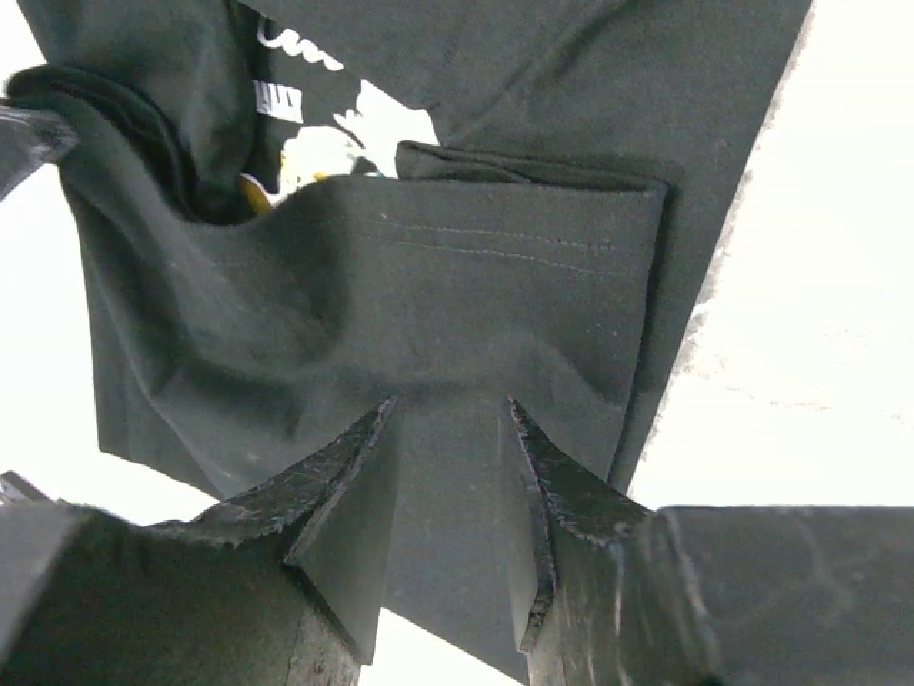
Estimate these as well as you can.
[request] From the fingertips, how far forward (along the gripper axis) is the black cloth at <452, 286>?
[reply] 1.8 inches forward.
